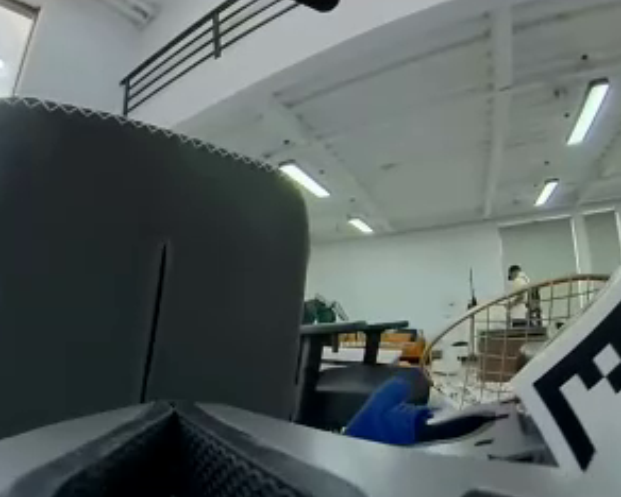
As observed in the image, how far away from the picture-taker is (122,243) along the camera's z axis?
180mm

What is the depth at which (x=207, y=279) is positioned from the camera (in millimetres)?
231

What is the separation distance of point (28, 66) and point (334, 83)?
3353 mm

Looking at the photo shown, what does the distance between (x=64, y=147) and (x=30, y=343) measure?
0.420 feet

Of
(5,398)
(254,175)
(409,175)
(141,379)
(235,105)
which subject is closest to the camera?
(5,398)

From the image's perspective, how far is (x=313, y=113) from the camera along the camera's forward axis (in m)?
3.37

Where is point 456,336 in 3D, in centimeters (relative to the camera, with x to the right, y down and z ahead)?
(280.3, 160.5, 631.5)

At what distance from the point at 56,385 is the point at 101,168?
0.15m

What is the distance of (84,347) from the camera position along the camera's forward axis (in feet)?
0.54

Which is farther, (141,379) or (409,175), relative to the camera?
(409,175)

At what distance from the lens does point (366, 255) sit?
7477 millimetres

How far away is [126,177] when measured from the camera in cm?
18.0

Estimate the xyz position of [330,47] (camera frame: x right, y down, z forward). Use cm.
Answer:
(23.4, -140.6, 217.3)

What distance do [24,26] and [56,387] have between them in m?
4.91

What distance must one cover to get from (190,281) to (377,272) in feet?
23.91

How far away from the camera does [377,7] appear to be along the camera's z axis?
6.727 ft

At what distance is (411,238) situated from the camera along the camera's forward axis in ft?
23.78

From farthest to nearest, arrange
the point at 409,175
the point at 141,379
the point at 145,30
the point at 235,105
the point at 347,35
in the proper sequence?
the point at 409,175
the point at 145,30
the point at 235,105
the point at 347,35
the point at 141,379

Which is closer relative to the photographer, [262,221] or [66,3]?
[262,221]

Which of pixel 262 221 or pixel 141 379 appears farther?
pixel 262 221

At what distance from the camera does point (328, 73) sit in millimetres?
2792

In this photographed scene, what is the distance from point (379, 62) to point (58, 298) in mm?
3161

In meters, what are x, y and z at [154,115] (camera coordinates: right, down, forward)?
(-1.530, -1.431, 2.909)
